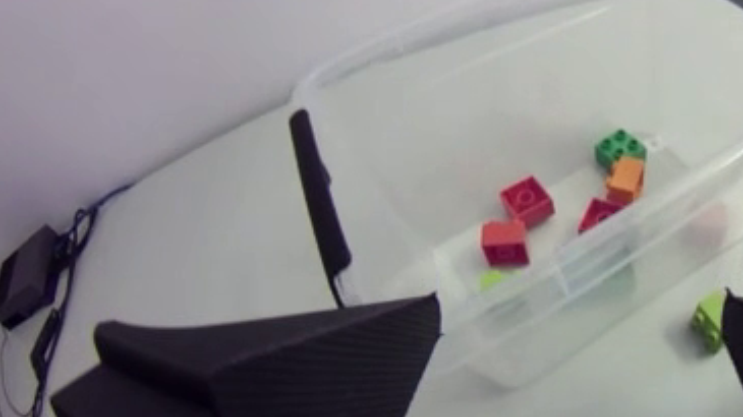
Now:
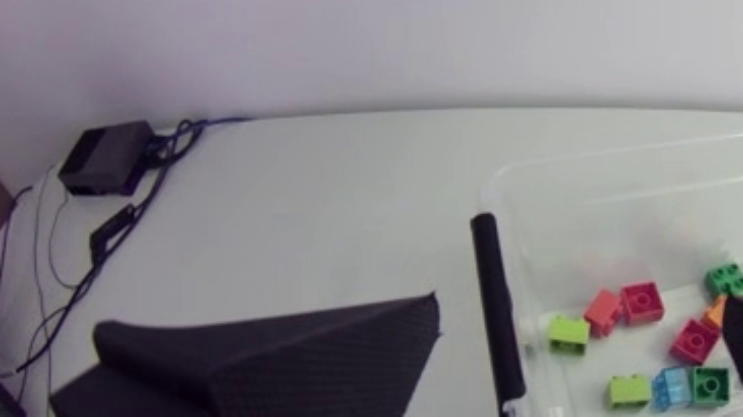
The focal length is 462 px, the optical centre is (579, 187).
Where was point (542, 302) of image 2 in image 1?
[426, 236]
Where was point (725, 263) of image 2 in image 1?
[610, 132]
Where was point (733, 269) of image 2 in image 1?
[621, 135]
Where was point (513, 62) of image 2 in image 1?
[351, 27]
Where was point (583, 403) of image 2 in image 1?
[505, 326]
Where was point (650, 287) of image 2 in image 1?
[530, 182]
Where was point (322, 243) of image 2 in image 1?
[216, 264]
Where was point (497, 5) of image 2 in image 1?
out of view
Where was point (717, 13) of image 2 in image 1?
out of view
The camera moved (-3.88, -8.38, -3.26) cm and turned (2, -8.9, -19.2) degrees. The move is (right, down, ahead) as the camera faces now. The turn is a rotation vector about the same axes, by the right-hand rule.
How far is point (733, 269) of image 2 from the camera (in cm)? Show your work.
In image 1: (621, 135)
Lens distortion: too large to triangulate
Depth by eye ≈ 41.3 cm
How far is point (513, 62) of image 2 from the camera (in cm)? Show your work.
In image 1: (351, 27)
Lens distortion: too large to triangulate
Depth by eye ≈ 54.1 cm
